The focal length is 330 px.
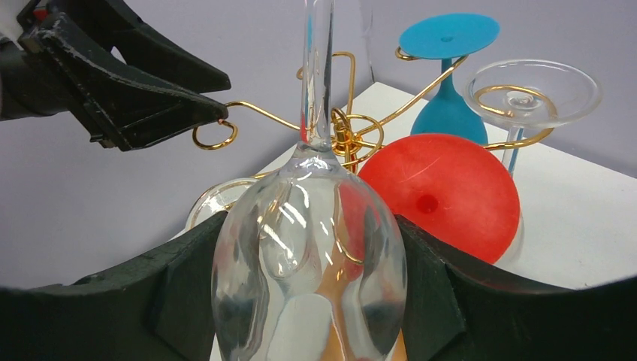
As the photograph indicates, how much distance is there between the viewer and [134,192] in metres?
0.595

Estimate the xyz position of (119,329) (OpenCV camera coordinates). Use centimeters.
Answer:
(-3.8, 2.9, 6.2)

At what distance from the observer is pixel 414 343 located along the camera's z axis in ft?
0.361

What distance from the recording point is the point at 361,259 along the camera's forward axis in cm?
9.5

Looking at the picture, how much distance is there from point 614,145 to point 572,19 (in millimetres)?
207

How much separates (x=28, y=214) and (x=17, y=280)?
131mm

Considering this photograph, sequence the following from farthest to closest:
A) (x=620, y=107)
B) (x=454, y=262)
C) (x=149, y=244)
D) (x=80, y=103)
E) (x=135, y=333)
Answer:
(x=149, y=244) → (x=620, y=107) → (x=80, y=103) → (x=454, y=262) → (x=135, y=333)

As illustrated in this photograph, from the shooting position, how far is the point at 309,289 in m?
0.091

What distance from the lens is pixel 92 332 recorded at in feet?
0.182

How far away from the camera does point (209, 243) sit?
11.4 cm

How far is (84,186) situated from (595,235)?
785 mm

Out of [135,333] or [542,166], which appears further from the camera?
[542,166]

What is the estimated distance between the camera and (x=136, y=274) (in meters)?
0.079

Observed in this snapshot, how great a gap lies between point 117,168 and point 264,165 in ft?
0.978

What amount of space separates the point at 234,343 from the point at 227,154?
0.620 meters

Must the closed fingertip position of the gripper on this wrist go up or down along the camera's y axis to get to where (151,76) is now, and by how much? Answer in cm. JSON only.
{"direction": "up", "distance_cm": 9.1}

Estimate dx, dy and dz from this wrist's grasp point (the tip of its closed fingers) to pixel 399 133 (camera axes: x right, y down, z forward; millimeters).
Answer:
(179, -117, 542)

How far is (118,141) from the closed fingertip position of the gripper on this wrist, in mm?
183

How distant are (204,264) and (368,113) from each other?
69.8 centimetres

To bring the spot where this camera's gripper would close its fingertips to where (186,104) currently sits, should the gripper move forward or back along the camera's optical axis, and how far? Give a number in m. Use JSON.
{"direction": "forward", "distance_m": 0.096}

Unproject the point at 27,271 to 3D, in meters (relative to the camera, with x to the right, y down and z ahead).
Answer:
(-0.488, 0.155, 0.544)

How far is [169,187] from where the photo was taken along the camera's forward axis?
63.4 centimetres

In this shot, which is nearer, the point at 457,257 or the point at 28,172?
the point at 457,257

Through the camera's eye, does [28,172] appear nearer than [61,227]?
Yes

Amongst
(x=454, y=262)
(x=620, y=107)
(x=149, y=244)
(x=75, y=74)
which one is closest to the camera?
(x=454, y=262)

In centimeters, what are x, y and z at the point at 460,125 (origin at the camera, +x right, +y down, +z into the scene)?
(13.2, -5.0, 29.6)

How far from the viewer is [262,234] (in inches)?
3.70
